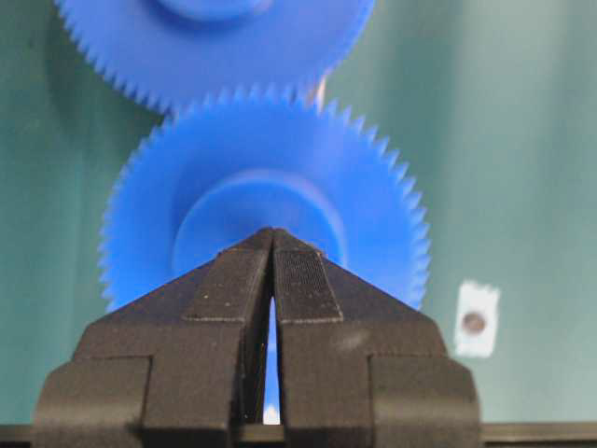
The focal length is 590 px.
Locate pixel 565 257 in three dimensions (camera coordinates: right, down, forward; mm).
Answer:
(121, 16, 258)

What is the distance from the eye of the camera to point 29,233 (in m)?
0.259

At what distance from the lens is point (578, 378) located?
0.841ft

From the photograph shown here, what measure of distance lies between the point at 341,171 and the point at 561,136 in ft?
0.474

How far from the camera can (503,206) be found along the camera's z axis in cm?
25.9

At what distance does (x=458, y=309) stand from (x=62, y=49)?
8.37 inches

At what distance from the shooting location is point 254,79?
0.203 meters

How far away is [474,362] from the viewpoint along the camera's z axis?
10.18 inches

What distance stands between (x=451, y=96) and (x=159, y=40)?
130mm

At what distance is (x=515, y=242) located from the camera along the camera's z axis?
25.8cm

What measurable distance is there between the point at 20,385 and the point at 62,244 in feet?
0.210

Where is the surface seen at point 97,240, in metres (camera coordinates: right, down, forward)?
(-0.083, 0.009, 0.259)

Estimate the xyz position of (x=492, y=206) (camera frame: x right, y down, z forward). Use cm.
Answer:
(8.9, -0.6, 25.9)

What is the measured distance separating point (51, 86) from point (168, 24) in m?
0.089

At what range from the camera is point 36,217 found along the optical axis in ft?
0.852

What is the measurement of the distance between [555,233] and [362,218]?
0.135m

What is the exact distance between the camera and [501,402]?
25.8cm

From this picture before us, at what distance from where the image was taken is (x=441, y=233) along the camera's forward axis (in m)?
0.257
